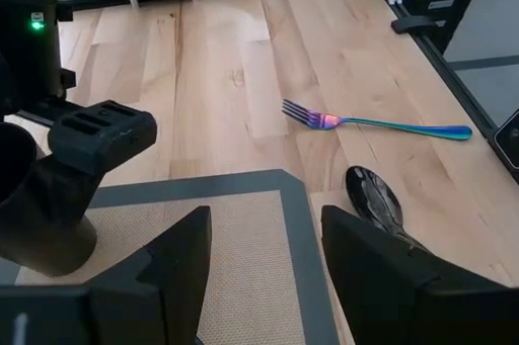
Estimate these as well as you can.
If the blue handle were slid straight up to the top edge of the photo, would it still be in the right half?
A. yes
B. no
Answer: A. yes
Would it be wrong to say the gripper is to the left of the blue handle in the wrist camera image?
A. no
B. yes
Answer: A. no
